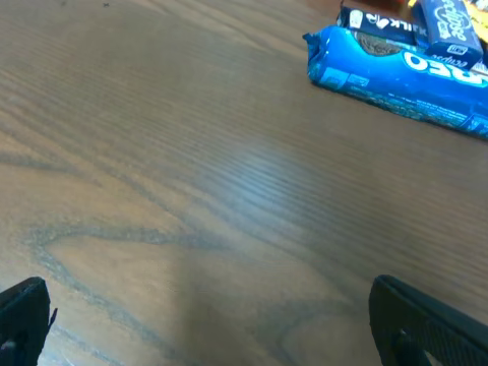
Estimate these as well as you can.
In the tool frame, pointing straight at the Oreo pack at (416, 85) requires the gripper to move up.
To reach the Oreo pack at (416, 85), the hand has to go right.
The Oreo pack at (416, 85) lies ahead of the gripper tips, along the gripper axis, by 17 cm.
